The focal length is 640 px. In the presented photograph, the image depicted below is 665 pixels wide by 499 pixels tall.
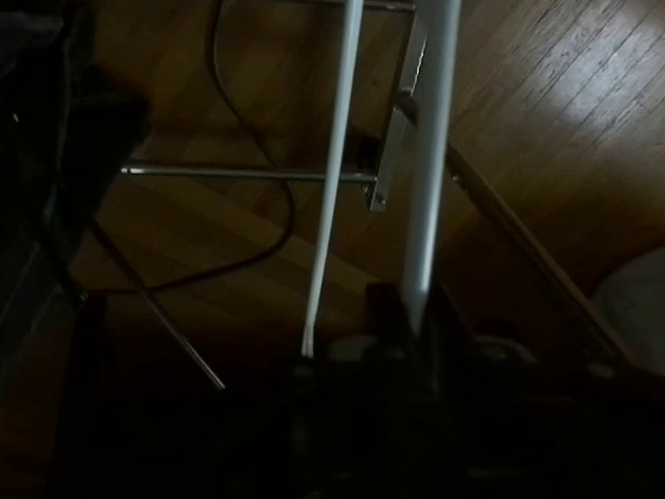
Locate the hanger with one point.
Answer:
(435, 139)

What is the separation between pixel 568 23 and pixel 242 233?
0.636 meters

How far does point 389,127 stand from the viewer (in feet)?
3.142

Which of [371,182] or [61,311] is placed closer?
[371,182]

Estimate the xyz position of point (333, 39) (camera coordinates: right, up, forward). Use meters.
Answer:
(0.000, 0.322, 0.981)

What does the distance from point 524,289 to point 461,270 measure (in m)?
0.157

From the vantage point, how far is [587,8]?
1.055 m

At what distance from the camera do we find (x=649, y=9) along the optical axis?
3.553ft

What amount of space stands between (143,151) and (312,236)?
1.083 ft

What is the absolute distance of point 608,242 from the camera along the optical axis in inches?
52.79

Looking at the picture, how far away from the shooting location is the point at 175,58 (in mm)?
938

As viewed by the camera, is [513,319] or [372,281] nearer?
[372,281]

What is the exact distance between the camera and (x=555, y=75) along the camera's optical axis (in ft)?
3.638

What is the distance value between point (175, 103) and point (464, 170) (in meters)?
0.479

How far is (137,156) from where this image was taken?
1007mm

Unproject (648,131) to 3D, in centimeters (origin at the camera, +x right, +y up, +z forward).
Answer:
(57.7, 21.6, 121.6)

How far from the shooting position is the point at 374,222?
1.165 m

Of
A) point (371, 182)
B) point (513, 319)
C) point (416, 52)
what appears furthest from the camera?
point (513, 319)
